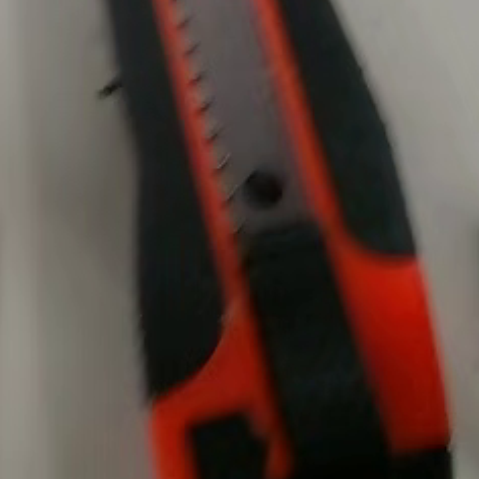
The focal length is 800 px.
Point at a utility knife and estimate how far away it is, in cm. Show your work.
Location: (256, 238)
Opposite edges: (137, 198), (397, 167)
Apparent size = √((397 − 137)² + (198 − 167)²) = 262 px
Physical size ≈ 3.2 cm
Distance from the camera = focal length × physical size ÷ apparent size = 800 × 3.2 ÷ 262 = 9.8 cm
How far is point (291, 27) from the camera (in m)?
0.105
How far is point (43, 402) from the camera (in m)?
0.107
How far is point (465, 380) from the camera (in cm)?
10.4
